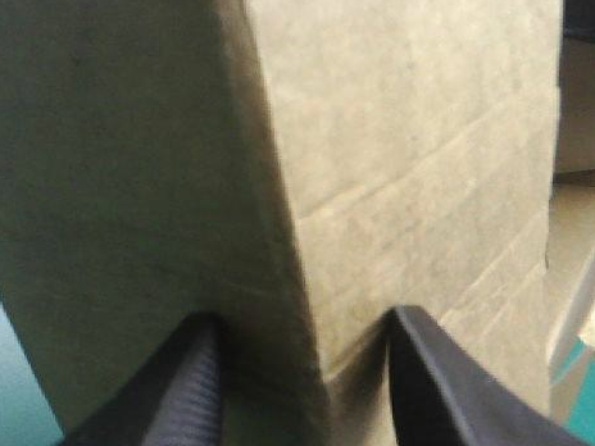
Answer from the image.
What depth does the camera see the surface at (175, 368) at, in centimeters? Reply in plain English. In camera coordinates, the surface at (175, 368) has a depth of 9.5cm.
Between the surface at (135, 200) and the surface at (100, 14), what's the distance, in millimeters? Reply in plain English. Taking depth into account, the surface at (135, 200) and the surface at (100, 14) are 33mm apart.
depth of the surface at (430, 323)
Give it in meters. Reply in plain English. The distance between the lens and the surface at (430, 323) is 0.109m.
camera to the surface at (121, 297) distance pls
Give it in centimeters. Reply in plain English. Seen from the camera, the surface at (121, 297) lies at a depth of 13.4cm.
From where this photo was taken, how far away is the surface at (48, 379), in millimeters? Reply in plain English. The estimated depth of the surface at (48, 379) from the camera is 183mm.
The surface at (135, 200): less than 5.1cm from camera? No
